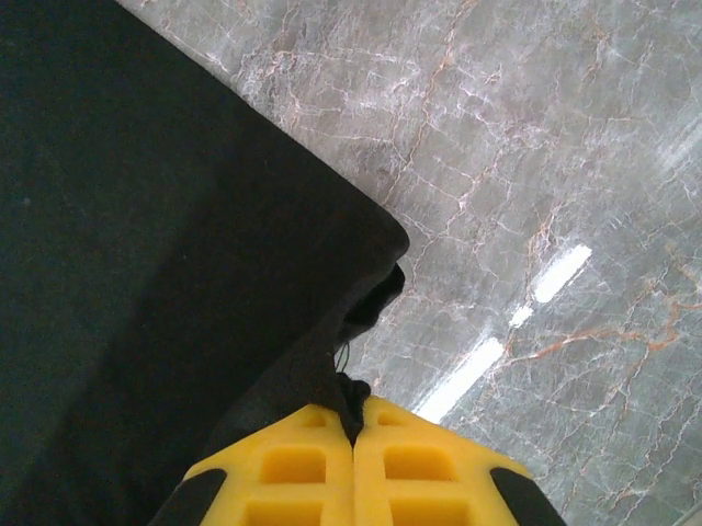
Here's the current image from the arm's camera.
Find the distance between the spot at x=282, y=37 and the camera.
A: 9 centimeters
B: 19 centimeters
B
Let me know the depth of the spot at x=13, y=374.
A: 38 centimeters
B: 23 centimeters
B
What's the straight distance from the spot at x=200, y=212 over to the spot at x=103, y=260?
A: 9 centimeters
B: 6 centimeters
B
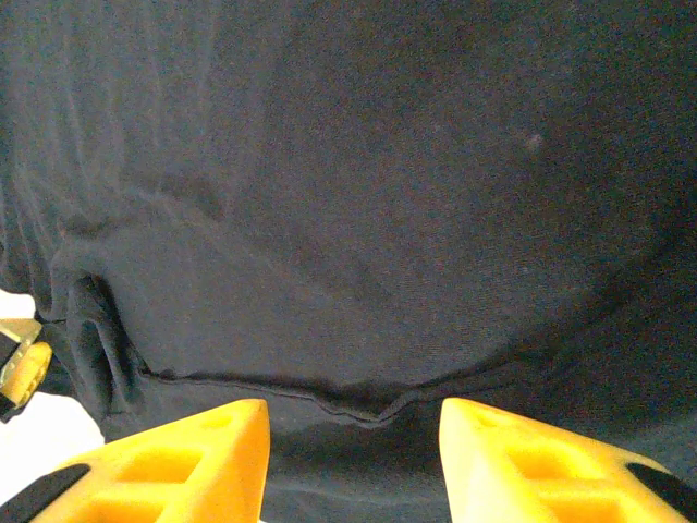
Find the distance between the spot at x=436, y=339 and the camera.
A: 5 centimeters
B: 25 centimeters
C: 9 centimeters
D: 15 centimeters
D
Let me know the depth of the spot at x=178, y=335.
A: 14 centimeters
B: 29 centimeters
B
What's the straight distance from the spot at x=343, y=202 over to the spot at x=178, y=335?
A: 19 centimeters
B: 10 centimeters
A
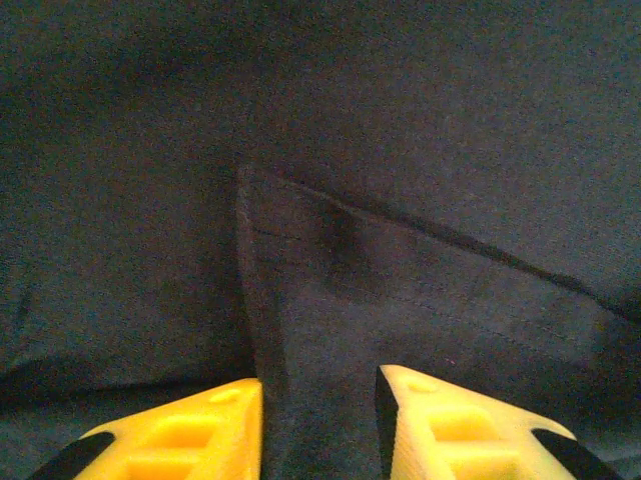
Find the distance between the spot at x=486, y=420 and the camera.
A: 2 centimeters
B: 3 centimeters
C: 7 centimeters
C
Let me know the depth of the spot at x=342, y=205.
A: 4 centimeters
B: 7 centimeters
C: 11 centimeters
C
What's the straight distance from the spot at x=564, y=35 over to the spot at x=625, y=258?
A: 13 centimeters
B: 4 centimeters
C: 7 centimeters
C
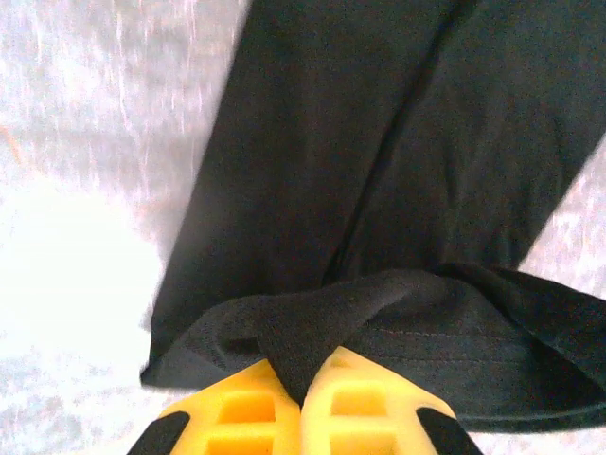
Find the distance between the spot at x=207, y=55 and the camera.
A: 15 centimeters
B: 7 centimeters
A
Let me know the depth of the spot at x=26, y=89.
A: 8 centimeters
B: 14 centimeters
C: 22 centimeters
B
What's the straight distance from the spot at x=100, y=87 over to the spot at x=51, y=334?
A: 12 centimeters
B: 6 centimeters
A
